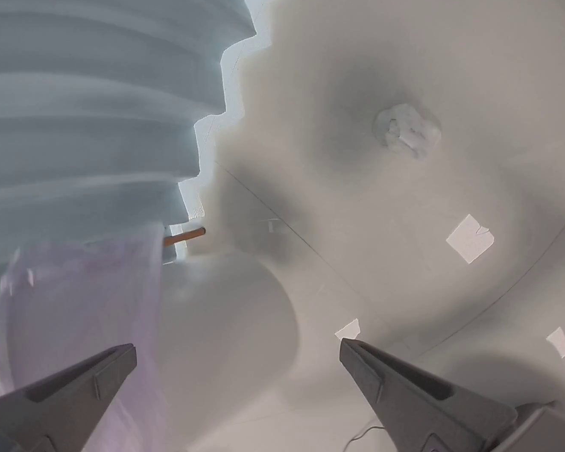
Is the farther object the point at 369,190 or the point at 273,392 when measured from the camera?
the point at 273,392

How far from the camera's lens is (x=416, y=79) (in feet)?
1.038

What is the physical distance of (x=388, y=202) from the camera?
394 mm

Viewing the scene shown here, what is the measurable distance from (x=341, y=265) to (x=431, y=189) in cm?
22.7

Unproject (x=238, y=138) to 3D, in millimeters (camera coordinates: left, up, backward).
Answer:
(107, 225, -539)

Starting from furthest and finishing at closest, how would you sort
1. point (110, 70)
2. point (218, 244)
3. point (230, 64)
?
point (218, 244)
point (230, 64)
point (110, 70)

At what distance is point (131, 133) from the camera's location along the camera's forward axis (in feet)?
1.395

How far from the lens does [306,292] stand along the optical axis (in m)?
0.526

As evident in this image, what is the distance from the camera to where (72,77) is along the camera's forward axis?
214 millimetres

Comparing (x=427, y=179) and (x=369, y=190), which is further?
(x=369, y=190)

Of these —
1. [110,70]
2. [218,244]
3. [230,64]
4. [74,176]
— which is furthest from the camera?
[218,244]

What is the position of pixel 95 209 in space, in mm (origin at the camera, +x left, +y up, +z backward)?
(475, 50, -444)

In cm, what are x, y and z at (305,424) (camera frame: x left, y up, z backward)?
(-11.1, -66.7, -59.6)

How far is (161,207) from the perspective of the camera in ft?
1.976

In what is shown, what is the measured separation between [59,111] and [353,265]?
682mm

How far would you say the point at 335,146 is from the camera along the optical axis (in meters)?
0.425

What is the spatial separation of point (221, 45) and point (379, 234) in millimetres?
574

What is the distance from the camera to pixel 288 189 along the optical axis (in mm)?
500

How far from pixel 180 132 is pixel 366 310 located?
636mm

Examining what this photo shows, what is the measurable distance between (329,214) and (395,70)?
0.975 ft

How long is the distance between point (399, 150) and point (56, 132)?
25.08 inches

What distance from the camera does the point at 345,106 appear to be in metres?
0.393

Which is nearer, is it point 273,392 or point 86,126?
point 86,126
